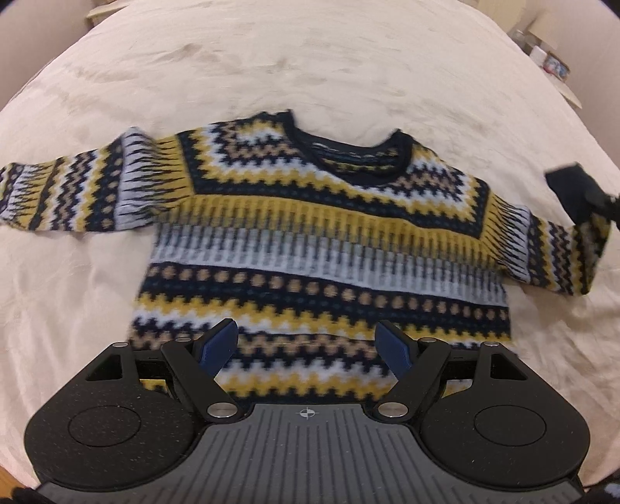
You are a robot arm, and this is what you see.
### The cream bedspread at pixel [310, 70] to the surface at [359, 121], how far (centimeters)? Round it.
14

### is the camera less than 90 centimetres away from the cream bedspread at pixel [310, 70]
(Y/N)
Y.

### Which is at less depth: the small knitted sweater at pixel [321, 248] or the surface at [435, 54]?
small knitted sweater at pixel [321, 248]

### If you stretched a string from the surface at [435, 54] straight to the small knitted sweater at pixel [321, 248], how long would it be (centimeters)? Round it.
63

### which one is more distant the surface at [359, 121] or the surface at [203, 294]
surface at [359, 121]

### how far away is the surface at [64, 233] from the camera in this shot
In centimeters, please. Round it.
24

